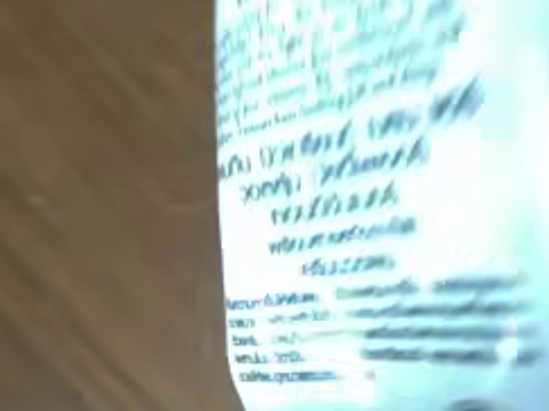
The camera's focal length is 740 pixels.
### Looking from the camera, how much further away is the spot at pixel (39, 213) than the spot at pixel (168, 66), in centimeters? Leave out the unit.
4.0

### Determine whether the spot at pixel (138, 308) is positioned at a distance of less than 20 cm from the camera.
yes

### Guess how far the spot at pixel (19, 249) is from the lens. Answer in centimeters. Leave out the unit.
19.2

